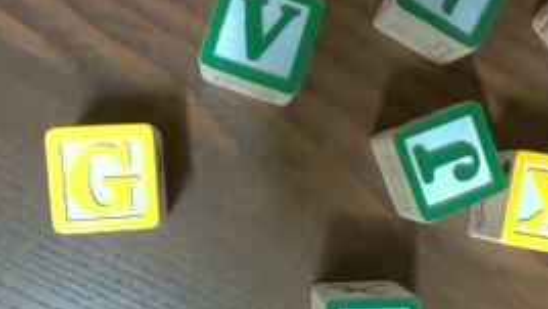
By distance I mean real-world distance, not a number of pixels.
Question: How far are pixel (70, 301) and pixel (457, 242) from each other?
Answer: Roughly 13.5 cm

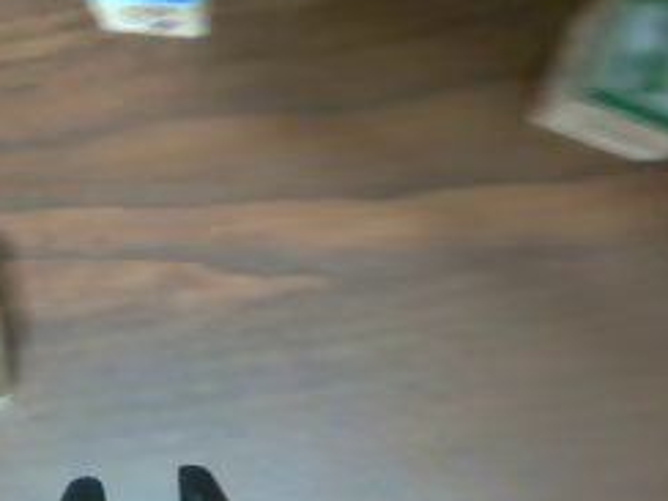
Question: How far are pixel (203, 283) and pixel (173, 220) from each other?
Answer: Roughly 1.9 cm

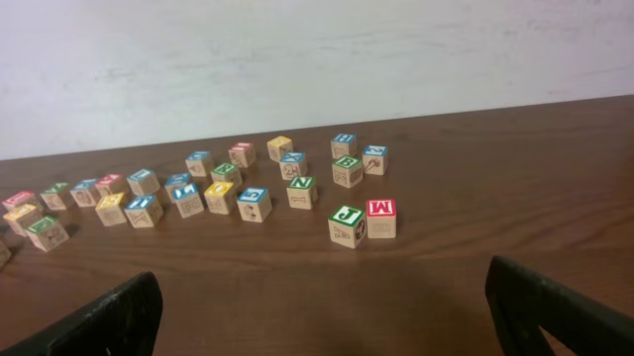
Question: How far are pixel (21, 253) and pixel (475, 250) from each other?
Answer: Roughly 53.4 cm

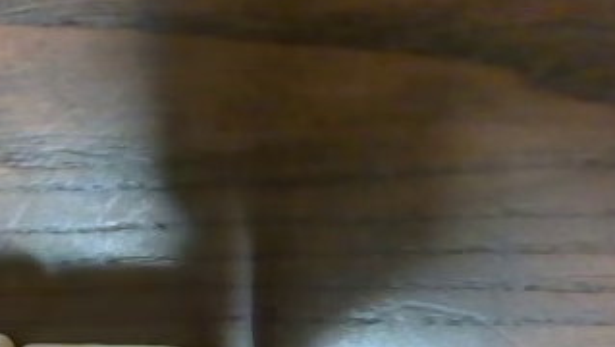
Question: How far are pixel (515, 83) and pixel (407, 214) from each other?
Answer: Roughly 2.1 cm

